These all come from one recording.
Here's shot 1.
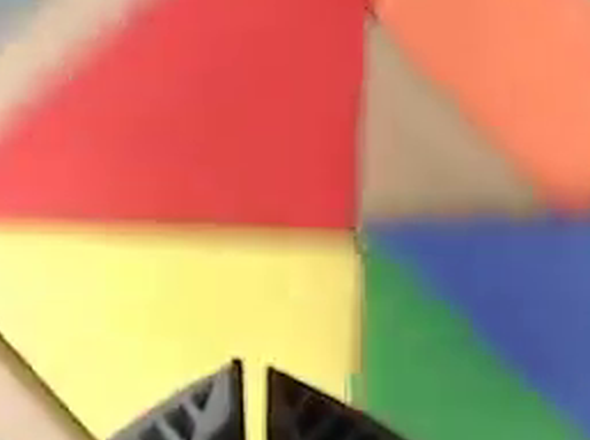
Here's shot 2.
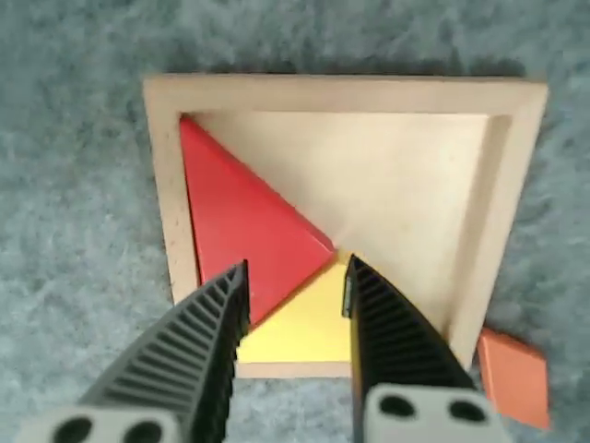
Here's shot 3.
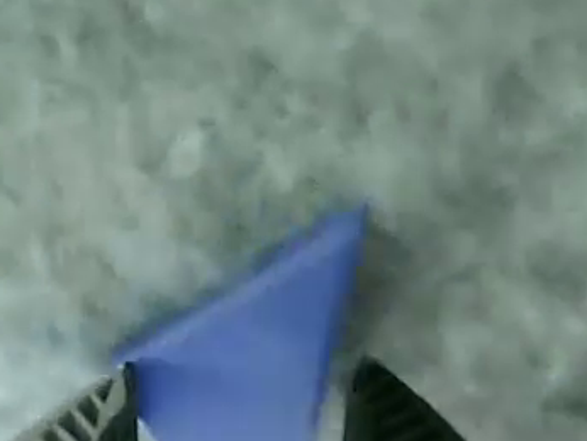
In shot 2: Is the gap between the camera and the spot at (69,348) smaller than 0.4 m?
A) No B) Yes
B
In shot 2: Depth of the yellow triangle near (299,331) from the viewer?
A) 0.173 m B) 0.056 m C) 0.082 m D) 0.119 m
A
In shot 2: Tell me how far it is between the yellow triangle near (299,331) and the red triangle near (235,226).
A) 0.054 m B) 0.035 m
A
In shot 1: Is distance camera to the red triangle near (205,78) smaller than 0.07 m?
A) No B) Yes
A
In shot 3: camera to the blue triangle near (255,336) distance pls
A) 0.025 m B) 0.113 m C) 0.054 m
B
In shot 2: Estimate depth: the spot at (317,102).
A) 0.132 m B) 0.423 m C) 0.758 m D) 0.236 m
A
